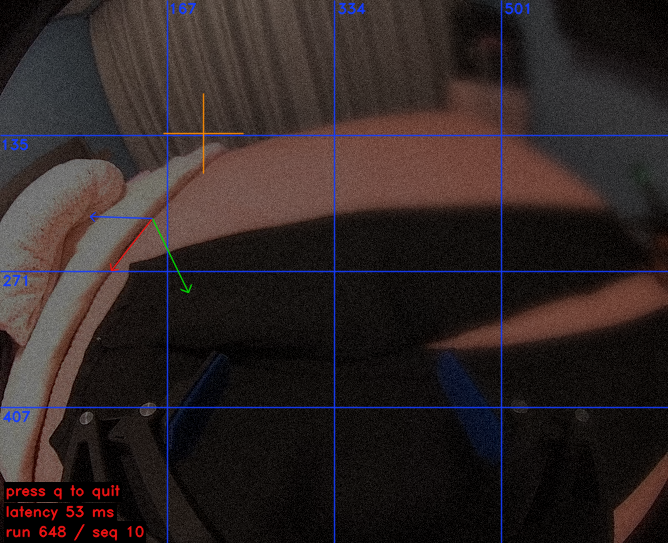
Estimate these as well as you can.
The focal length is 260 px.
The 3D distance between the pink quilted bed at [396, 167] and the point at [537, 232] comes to 0.27 m.
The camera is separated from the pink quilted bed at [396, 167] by 0.43 m.
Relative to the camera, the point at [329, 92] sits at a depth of 1.10 m.
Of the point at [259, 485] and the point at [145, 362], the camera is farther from the point at [145, 362].
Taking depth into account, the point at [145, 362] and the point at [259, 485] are 0.16 m apart.
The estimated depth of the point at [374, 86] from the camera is 1.12 m.
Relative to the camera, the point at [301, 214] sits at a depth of 0.35 m.
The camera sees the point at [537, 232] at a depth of 0.24 m.
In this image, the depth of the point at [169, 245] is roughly 0.38 m.
